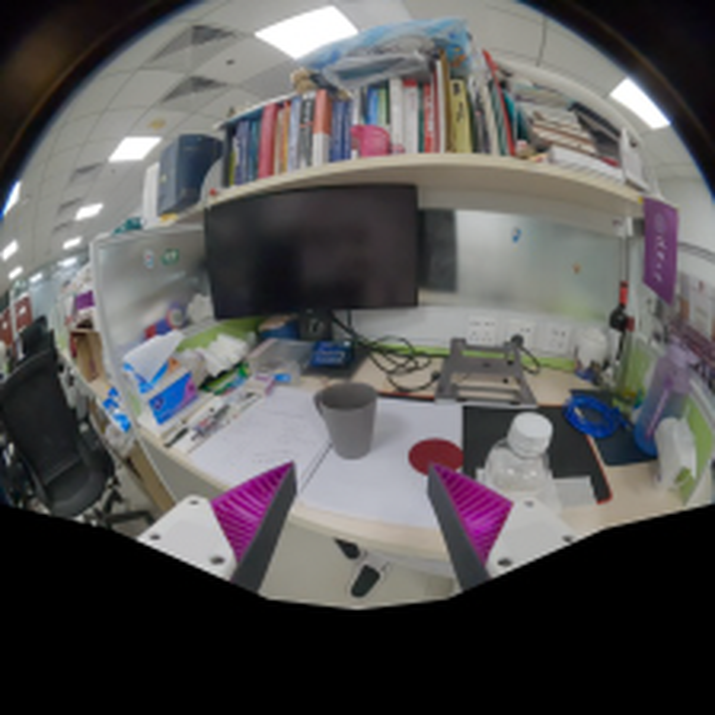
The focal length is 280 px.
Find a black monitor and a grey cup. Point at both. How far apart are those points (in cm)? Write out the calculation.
Black monitor: pixel (314, 247), depth ≈ 63.7 cm
Grey cup: pixel (346, 419), depth ≈ 36.8 cm
Difference in the image plane ≈ 36.1 cm
Depth difference = 63.7 - 36.8 = 26.9 cm
Straight-line distance = √(difference in the image plane² + depth difference²) = √(36.1² + 26.9²) = 45.0 cm
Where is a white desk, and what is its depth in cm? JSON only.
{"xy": [368, 480], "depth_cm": 37.3}
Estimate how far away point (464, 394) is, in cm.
56.8
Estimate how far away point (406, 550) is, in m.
0.27
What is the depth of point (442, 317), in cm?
72.8
